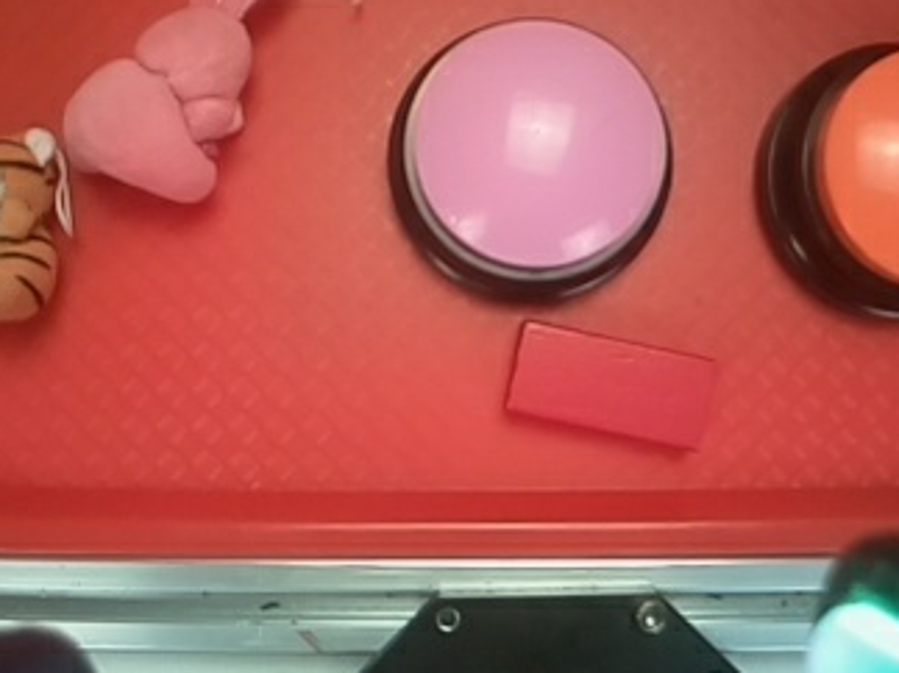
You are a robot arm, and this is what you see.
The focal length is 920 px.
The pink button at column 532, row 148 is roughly 77 millimeters across.
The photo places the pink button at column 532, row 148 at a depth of 262 millimeters.
